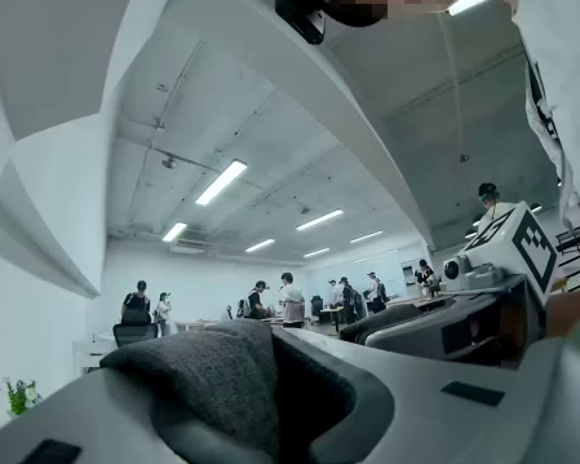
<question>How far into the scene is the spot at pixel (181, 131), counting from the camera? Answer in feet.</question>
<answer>7.9 feet.</answer>
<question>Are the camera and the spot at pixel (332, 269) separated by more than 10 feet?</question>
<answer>Yes.</answer>
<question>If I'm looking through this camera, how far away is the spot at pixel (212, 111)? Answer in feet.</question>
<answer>7.5 feet.</answer>
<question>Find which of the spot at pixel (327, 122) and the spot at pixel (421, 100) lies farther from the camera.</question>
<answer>The spot at pixel (421, 100).</answer>
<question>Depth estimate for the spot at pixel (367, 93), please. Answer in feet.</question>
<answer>8.1 feet.</answer>
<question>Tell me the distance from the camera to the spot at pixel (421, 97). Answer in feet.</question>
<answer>8.1 feet.</answer>
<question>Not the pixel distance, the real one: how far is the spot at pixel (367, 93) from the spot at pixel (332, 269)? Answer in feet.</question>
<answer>19.5 feet.</answer>
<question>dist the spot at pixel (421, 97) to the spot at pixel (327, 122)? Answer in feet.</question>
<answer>8.4 feet.</answer>
